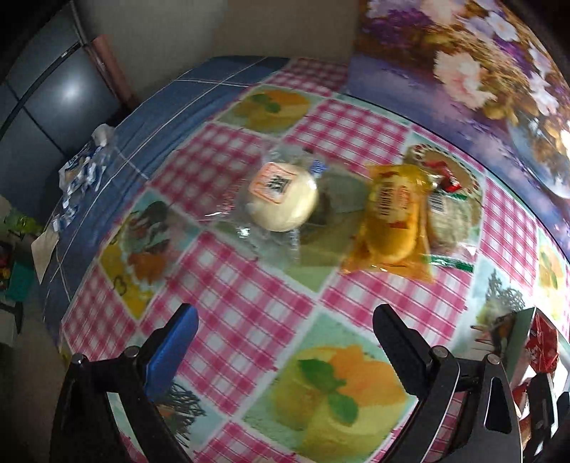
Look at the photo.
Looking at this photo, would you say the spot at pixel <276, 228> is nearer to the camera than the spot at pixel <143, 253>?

yep

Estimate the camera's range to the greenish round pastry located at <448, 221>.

Its depth is about 15cm.

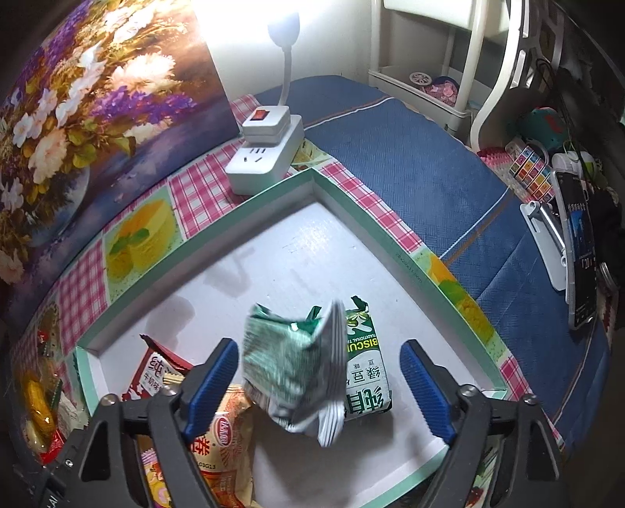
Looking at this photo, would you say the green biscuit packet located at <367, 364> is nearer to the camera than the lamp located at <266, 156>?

yep

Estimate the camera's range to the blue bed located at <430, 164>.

Its depth is about 23cm.

